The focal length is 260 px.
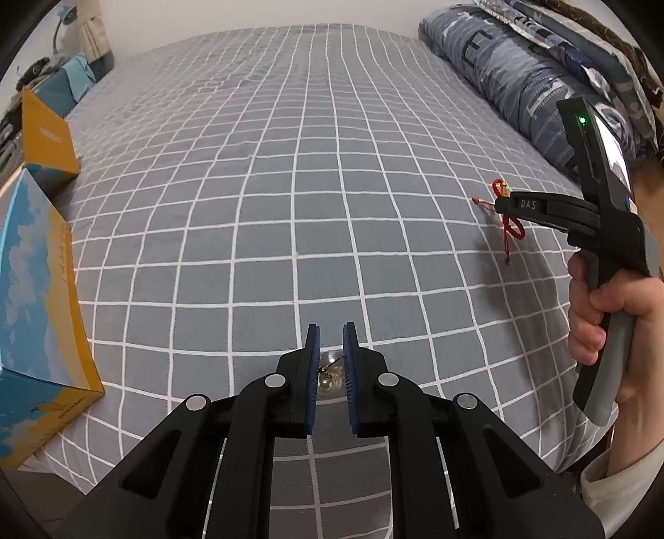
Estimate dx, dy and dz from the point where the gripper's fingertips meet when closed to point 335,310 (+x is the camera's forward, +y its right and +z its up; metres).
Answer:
(0.054, 0.004, 0.007)

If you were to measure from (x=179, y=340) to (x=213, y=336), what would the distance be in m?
0.029

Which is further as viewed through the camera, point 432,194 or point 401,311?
point 432,194

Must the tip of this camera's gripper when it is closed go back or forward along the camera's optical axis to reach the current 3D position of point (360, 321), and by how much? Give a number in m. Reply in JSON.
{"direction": "forward", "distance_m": 0.051}

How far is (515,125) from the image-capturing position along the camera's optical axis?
1.502ft

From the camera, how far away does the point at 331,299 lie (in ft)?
0.617

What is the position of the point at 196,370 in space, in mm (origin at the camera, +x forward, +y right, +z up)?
(152, -94, -69)

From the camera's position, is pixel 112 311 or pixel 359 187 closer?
pixel 112 311

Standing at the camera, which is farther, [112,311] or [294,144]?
[294,144]

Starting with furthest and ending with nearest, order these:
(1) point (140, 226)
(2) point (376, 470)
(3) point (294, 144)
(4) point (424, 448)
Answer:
(3) point (294, 144)
(1) point (140, 226)
(2) point (376, 470)
(4) point (424, 448)

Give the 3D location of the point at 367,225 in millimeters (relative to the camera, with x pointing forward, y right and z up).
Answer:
(224, 33, 42)

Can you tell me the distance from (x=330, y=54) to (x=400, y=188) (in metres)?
0.632

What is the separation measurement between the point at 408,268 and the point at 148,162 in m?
0.350

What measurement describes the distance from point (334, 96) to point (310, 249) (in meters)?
0.366

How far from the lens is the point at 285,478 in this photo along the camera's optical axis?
119 mm

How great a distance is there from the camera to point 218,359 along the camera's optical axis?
0.520 ft

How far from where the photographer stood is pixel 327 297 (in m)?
0.189

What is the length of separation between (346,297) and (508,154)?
0.422 metres

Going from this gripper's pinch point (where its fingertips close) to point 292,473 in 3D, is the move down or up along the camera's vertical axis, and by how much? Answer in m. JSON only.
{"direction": "down", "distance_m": 0.091}

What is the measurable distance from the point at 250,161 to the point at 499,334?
1.025ft

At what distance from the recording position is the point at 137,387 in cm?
13.7

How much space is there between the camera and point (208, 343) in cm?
16.3

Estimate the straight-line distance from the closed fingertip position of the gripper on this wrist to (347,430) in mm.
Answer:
68

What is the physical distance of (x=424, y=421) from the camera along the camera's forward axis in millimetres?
56

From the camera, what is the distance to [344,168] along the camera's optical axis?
265 millimetres

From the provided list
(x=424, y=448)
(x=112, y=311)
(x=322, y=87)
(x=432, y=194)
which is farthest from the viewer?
(x=322, y=87)

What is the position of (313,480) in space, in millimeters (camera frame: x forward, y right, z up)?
(120, -10, -130)
